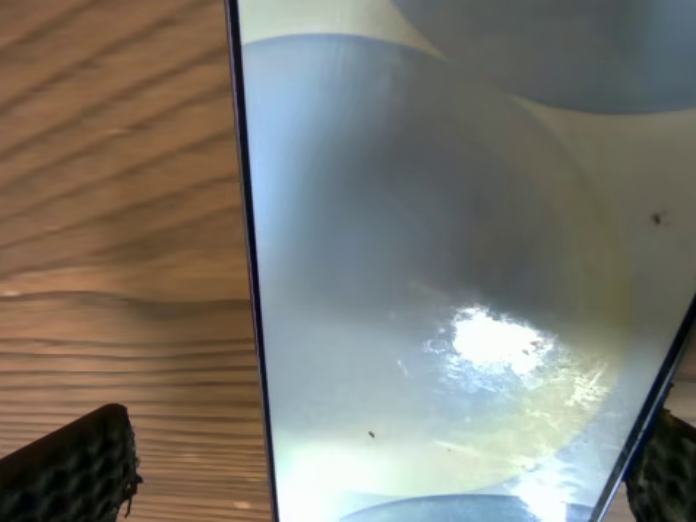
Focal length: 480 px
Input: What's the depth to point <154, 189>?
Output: 9.6 cm
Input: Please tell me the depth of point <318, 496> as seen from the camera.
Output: 12.1 cm
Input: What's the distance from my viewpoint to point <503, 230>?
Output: 7.6 cm
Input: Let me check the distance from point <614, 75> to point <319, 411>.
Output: 8.5 cm
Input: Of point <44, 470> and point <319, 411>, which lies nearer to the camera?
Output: point <44, 470>
